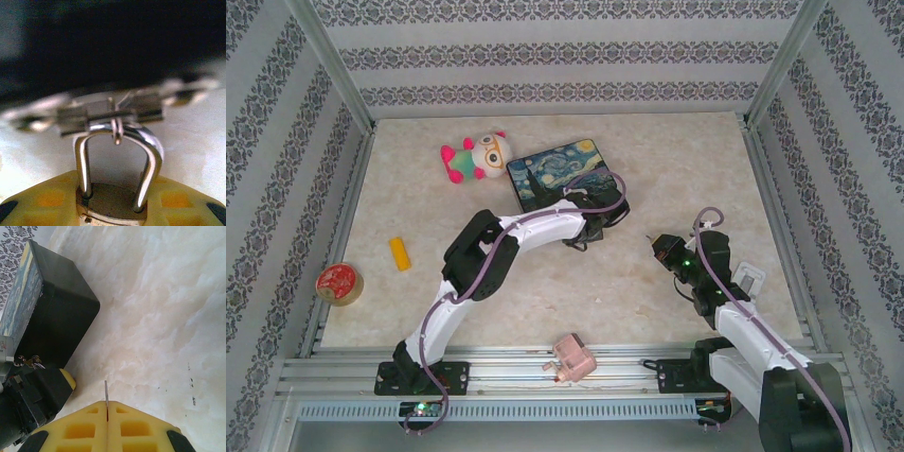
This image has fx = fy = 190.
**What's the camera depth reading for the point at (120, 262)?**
About 24.7 cm

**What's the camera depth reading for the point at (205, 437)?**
About 13.6 cm

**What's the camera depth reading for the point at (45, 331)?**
About 24.6 cm

